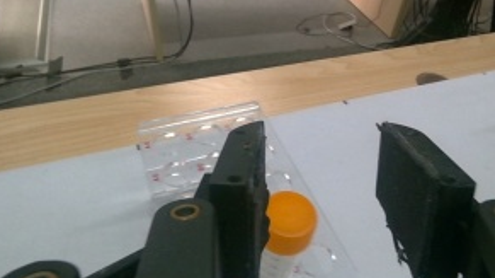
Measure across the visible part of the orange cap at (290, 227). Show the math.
Actual span ≈ 2.2 cm
Edges: (290, 255), (292, 192)
Apparent span = √((292 - 290)² + (255 - 192)²) = 63 px
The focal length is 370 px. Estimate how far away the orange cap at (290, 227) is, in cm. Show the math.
Distance from the camera = focal length × actual span / apparent span = 370 × 2.2 / 63 = 12.9 cm
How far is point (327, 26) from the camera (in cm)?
194.5
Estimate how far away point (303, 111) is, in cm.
35.6
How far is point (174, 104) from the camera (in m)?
0.374
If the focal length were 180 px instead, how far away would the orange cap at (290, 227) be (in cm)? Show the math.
Distance from the camera = focal length × actual span / apparent span = 180 × 2.2 / 63 = 6.3 cm
